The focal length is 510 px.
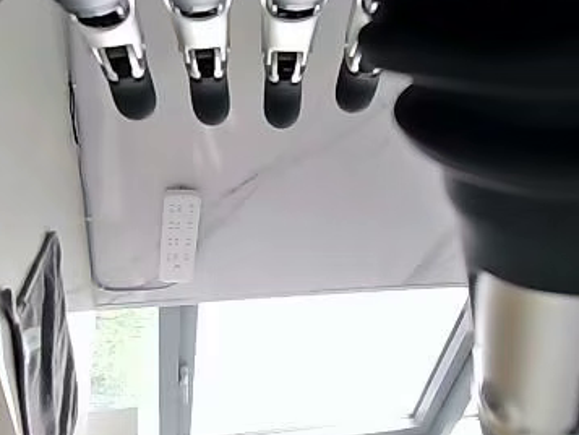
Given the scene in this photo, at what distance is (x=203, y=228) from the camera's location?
0.966 m

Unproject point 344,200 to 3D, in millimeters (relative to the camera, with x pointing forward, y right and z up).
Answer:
(1015, 112, 35)

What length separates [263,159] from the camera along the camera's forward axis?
0.917 metres

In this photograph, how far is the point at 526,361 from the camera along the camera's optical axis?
69 millimetres

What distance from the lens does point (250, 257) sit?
1.035 m

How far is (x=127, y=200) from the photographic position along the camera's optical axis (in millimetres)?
891

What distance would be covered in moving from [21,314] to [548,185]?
400 mm

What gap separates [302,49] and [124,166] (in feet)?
2.468

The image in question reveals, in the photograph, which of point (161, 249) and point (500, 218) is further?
point (161, 249)

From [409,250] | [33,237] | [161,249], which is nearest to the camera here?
[33,237]

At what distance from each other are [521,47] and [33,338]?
16.92 inches

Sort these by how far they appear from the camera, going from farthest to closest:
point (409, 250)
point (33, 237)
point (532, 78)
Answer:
point (409, 250) → point (33, 237) → point (532, 78)

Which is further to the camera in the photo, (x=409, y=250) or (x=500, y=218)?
(x=409, y=250)

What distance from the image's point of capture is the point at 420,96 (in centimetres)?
6.6

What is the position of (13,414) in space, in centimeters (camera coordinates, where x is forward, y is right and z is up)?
(37.2, -20.6, -14.8)

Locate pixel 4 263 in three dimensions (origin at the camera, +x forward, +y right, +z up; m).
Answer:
(0.355, -0.202, -0.033)

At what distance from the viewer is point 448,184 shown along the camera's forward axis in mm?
69

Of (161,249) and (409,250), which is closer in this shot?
(161,249)

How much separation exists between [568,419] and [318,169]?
89.5 centimetres

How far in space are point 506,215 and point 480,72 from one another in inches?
0.68

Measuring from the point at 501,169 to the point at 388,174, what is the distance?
38.00 inches

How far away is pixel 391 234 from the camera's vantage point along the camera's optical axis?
3.617ft

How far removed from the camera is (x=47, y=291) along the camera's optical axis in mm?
475
